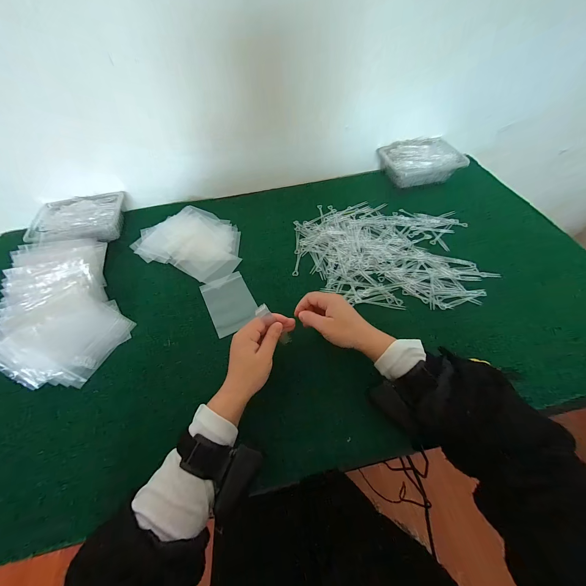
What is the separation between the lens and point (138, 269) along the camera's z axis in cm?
51.4

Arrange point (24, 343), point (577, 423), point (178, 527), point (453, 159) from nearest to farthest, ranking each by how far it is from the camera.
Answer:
point (178, 527) < point (24, 343) < point (453, 159) < point (577, 423)

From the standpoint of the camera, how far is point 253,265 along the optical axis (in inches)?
20.18

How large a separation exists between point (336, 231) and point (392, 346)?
29.7 centimetres

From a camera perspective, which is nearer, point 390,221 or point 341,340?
point 341,340

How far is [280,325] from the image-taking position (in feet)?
1.194

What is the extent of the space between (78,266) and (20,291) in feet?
0.286

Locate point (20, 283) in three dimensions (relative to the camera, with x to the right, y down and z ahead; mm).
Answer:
(-450, -16, 425)

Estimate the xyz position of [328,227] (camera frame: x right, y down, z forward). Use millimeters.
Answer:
(77, -142, 558)

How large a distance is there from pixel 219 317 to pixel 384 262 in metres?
0.325

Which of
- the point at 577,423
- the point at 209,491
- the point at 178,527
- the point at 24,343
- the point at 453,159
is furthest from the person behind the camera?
the point at 577,423

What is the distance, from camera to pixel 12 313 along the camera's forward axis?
15.69 inches

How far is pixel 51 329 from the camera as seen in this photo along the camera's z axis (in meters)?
0.390

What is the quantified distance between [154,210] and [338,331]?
559 millimetres

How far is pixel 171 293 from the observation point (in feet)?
1.569

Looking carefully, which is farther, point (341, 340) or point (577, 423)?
point (577, 423)

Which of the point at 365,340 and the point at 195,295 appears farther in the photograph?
the point at 195,295

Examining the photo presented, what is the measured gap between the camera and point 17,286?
0.423 metres

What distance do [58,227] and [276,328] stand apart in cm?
51.7

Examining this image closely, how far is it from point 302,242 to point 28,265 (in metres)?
0.489

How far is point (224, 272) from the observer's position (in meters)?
0.507

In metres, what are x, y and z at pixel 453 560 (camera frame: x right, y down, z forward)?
(0.260, 0.432, 0.415)

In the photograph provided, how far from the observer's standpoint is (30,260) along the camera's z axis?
1.488 feet
